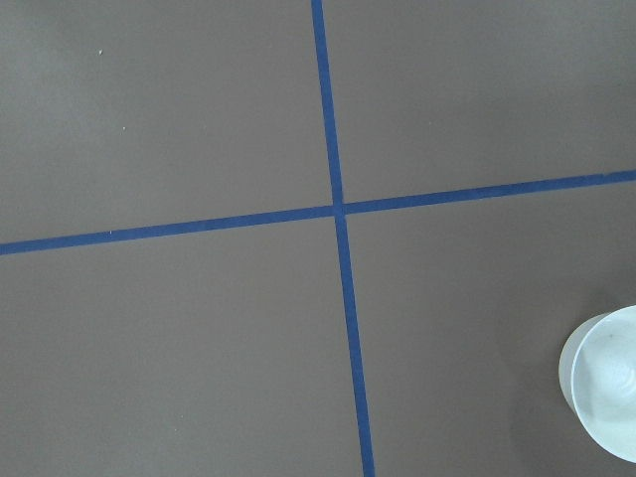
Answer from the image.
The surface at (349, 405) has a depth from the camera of 40.2 centimetres.
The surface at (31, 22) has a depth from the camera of 43.1 centimetres.
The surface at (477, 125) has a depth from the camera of 41.1 centimetres.
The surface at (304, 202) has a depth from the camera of 41.3 centimetres.
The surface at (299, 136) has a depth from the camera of 41.6 centimetres.
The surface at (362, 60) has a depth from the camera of 41.8 centimetres.
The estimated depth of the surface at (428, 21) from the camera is 41.7 centimetres.
